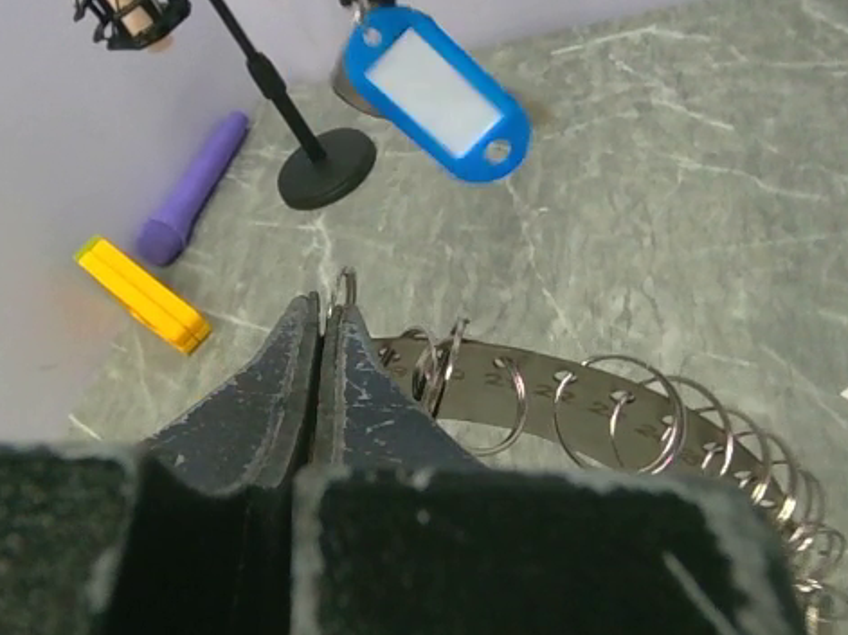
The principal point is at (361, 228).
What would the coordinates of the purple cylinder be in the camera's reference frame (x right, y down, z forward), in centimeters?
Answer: -20.3, -0.4, 82.5
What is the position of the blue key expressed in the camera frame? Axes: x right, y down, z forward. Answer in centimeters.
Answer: 1.2, -3.1, 16.4
